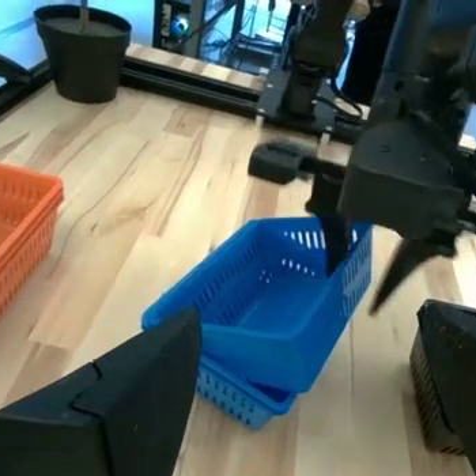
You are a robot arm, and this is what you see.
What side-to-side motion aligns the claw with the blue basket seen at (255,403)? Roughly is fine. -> Left 2 centimeters.
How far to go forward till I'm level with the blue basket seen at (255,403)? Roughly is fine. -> 13 centimeters.
